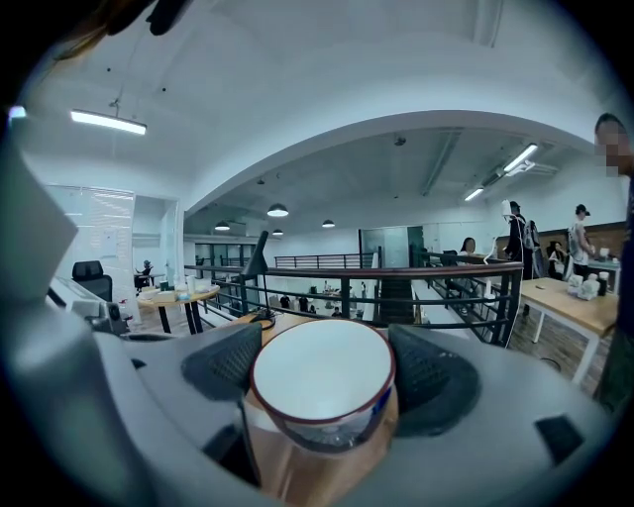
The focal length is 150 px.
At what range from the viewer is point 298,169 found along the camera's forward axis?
372.1cm

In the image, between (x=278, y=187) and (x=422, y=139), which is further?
(x=278, y=187)

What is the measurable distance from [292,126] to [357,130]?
68.4 centimetres

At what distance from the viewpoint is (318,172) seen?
3.97 meters

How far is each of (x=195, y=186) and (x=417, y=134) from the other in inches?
183.91

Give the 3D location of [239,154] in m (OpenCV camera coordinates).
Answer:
(-1.119, -1.301, 1.624)

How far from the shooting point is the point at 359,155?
3272 millimetres

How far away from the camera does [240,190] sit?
14.391ft

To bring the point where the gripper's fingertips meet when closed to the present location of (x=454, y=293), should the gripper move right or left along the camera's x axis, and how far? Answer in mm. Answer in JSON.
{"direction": "right", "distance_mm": 2150}

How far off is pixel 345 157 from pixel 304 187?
1.84m

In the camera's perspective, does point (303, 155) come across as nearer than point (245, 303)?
Yes

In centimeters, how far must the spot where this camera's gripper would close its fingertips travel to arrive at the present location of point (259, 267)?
67.1

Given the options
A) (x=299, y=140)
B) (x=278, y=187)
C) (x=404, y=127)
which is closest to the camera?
(x=404, y=127)

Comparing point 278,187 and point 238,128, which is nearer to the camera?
point 238,128

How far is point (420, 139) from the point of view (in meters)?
2.44

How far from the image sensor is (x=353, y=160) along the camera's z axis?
349.0 centimetres

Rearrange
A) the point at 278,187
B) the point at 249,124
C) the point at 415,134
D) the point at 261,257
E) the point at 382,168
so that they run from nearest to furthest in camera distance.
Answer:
the point at 261,257 < the point at 249,124 < the point at 415,134 < the point at 382,168 < the point at 278,187

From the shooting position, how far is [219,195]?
81.28 inches

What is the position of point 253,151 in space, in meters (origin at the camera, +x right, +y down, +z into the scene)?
(-0.842, -1.218, 1.489)

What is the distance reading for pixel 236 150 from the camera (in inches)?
66.12

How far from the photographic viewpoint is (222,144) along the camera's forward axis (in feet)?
6.24

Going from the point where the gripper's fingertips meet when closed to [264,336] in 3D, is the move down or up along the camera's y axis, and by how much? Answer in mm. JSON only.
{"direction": "down", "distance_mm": 339}

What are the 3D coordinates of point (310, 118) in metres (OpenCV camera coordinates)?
(-0.126, -1.298, 1.152)

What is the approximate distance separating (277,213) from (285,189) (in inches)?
66.85

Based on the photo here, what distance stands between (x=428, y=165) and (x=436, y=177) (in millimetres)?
630

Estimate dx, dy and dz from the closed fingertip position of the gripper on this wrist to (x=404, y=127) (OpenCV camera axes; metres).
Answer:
(0.675, -1.091, 0.821)

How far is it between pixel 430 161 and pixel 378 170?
1.47m
